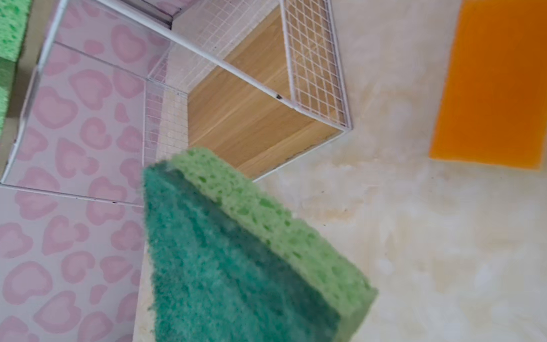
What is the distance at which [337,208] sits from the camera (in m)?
0.330

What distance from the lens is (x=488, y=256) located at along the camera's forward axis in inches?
8.99

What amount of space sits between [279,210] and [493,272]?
0.206m

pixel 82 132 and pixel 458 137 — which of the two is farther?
pixel 82 132

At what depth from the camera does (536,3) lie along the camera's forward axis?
0.218 meters

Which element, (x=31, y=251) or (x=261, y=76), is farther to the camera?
(x=31, y=251)

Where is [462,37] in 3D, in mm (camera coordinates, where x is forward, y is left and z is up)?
(250, -139, 91)

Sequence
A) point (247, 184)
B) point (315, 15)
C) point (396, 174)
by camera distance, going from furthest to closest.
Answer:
1. point (315, 15)
2. point (396, 174)
3. point (247, 184)

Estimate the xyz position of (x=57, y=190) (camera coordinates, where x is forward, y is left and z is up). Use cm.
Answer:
(64.0, 40.5, -3.7)

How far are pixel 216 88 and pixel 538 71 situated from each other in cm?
39.6

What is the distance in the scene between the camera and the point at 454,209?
25.0 cm

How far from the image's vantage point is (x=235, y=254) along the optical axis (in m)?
0.085

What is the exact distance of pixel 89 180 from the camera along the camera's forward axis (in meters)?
0.678

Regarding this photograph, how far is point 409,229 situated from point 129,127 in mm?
635

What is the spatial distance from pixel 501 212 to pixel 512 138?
0.158 ft

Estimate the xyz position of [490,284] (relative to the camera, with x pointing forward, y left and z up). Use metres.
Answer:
(0.224, -0.150, -0.074)

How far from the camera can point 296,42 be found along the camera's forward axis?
1.299 feet

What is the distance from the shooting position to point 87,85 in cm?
68.4

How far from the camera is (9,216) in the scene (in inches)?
23.29

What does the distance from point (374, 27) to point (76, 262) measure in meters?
0.650

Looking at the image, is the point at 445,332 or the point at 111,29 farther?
the point at 111,29

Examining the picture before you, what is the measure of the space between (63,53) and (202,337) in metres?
0.713

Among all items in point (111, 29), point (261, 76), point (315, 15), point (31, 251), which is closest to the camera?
point (315, 15)
